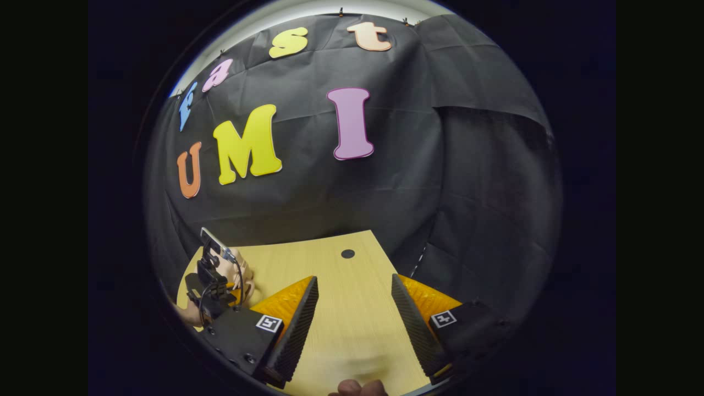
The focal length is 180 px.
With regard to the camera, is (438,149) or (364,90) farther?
(438,149)

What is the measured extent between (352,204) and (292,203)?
26.1 cm

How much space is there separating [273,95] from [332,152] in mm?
377

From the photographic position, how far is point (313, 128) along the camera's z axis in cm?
61.1

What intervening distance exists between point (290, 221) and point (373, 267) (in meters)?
0.424

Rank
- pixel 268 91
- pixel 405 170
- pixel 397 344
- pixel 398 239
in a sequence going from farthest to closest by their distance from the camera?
1. pixel 398 239
2. pixel 405 170
3. pixel 268 91
4. pixel 397 344

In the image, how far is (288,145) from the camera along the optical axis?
62.5 centimetres

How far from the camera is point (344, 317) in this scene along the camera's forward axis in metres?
0.441

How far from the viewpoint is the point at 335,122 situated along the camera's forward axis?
2.018 ft

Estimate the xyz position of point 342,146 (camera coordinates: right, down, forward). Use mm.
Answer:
(-30, -304, 664)

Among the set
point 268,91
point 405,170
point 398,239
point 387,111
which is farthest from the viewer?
point 398,239

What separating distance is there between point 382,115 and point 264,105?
1.592 feet

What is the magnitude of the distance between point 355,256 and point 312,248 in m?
0.202

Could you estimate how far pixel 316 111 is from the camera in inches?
22.99

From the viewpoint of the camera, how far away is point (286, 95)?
527mm

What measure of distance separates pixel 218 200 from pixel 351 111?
0.736 m

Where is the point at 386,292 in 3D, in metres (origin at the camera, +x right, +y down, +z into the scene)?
(0.117, 0.283, 0.523)

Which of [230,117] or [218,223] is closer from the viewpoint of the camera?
[230,117]

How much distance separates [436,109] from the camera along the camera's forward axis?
662 millimetres

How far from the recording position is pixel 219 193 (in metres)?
0.665

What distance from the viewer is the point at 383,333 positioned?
0.372 m

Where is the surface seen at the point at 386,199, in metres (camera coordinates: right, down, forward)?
(0.167, -0.081, 0.818)
